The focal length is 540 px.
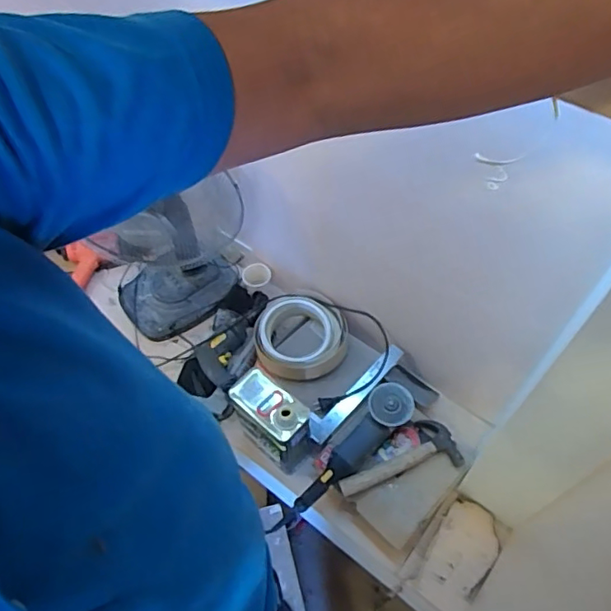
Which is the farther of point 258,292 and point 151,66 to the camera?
point 258,292

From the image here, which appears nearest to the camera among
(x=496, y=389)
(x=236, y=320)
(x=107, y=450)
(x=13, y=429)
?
(x=13, y=429)

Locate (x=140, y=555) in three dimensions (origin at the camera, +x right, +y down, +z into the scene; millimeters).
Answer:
(-82, 125, 270)

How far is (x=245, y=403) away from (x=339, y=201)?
17.91 inches

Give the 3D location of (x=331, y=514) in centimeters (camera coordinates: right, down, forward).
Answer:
(5.7, 46.1, 119.9)

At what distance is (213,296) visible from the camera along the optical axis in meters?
1.473

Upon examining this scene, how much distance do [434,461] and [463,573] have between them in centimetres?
22.9

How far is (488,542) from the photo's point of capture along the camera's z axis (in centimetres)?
115.2

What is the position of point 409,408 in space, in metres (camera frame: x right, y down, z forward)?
(0.223, 0.220, 1.162)

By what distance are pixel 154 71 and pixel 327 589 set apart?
6.267ft

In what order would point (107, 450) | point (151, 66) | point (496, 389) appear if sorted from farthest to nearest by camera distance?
point (496, 389)
point (107, 450)
point (151, 66)

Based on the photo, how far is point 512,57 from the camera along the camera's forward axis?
265mm

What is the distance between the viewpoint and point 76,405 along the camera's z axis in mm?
256

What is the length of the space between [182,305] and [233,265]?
17.9 centimetres

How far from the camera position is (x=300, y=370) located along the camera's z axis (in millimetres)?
1279

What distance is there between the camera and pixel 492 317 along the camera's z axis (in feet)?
3.543

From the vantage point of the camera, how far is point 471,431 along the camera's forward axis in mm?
1283

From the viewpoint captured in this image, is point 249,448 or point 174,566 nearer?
point 174,566

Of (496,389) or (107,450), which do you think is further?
(496,389)

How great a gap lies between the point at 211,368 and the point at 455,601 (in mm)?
744

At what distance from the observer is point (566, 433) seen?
1090 millimetres

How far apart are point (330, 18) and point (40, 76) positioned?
0.137m

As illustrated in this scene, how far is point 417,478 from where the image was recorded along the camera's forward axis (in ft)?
3.863
